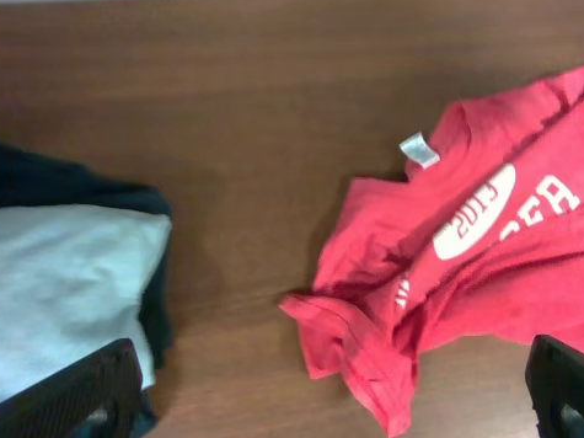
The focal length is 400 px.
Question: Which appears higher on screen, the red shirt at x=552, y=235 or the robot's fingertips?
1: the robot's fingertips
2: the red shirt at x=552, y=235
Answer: 2

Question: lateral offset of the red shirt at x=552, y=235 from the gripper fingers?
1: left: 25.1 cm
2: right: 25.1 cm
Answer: 2

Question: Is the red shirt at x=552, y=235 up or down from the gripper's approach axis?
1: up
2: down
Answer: 2

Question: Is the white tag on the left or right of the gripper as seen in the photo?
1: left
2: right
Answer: 2

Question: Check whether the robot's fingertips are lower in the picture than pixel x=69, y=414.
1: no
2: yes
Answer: 1

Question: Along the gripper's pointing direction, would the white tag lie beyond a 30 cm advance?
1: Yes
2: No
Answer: 1

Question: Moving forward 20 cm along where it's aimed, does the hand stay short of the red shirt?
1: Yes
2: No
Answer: 1

